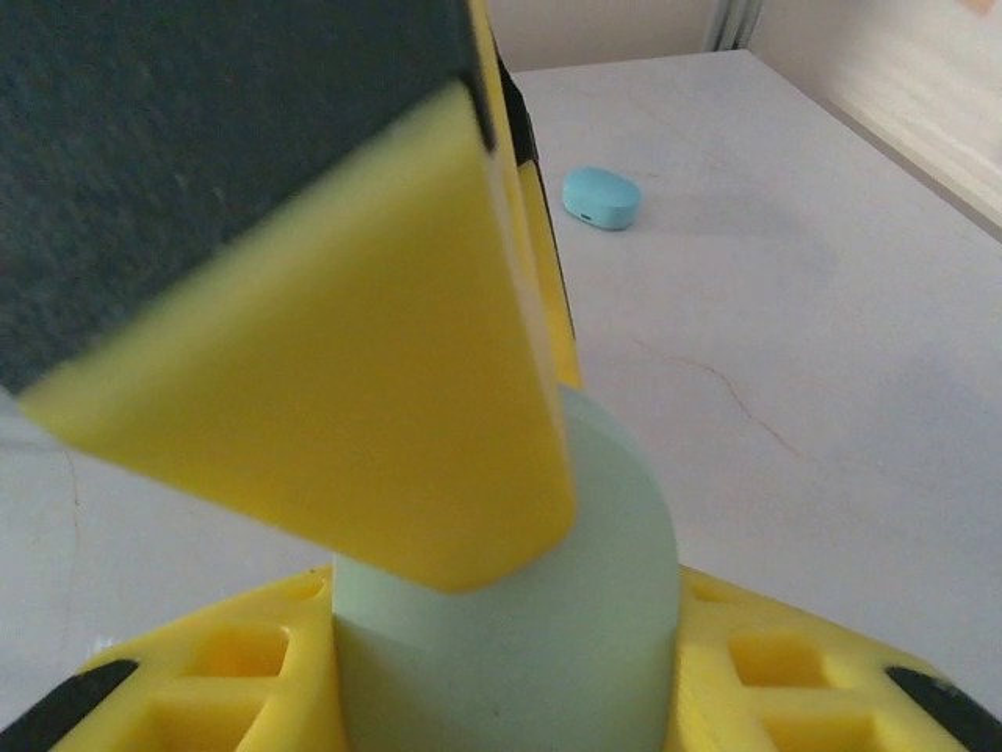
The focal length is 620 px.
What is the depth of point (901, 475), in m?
0.33
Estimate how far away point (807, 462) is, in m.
0.34
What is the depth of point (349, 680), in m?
0.06
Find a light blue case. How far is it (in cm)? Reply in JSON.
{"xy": [601, 198], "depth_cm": 44.7}
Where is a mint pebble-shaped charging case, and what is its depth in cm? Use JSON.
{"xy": [517, 627], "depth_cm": 6.9}
